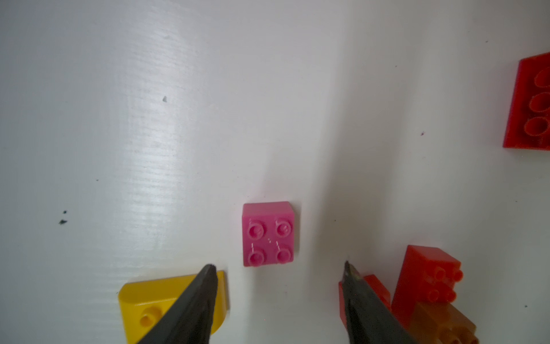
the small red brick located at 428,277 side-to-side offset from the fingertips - 4.3 inches to the right.
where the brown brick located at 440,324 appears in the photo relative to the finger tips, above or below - Below.
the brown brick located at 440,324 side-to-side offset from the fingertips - 4.2 inches to the right.
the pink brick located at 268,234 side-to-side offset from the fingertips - 0.2 inches to the left.
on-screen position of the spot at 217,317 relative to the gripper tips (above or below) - Below.
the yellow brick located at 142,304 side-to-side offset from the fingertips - 3.1 inches to the left.
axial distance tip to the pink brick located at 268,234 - 0.9 inches.
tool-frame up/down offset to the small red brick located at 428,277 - 1.6 inches down.
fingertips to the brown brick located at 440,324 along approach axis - 0.4 inches.
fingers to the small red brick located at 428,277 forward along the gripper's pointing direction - 1.2 inches.
